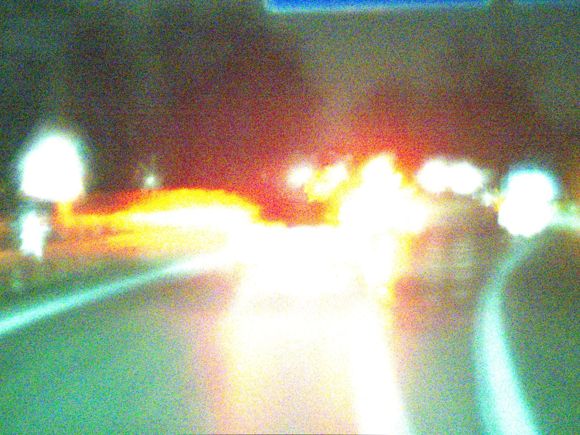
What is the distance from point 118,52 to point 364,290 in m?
16.9

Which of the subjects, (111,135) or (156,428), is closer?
(156,428)

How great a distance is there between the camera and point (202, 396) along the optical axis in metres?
9.46

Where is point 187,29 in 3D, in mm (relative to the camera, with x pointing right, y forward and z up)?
(-2046, 24850, 3731)

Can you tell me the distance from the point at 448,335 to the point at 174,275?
1116 centimetres

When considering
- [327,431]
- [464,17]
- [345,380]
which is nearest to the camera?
[327,431]

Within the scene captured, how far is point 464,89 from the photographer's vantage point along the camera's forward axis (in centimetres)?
2490

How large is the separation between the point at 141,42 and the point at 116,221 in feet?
21.5

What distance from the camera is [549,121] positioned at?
81.9 feet

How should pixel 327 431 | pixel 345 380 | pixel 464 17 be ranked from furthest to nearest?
1. pixel 464 17
2. pixel 345 380
3. pixel 327 431

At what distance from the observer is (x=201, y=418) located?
863 cm

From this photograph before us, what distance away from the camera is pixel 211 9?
81.1 feet

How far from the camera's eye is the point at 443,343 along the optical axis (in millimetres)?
12899

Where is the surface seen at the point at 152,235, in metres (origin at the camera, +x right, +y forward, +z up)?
(-2.79, 25.18, -0.36)

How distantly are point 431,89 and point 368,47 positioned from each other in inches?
59.4

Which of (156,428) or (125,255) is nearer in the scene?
(156,428)

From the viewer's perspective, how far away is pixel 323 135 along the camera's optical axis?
981 inches

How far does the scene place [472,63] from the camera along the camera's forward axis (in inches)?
973

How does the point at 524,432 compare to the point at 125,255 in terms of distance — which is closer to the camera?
the point at 524,432

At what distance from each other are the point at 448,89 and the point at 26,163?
8.57 meters

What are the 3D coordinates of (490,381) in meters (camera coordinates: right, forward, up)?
(1.67, 10.38, -1.36)

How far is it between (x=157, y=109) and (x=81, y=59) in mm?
1814

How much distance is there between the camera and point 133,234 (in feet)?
82.8
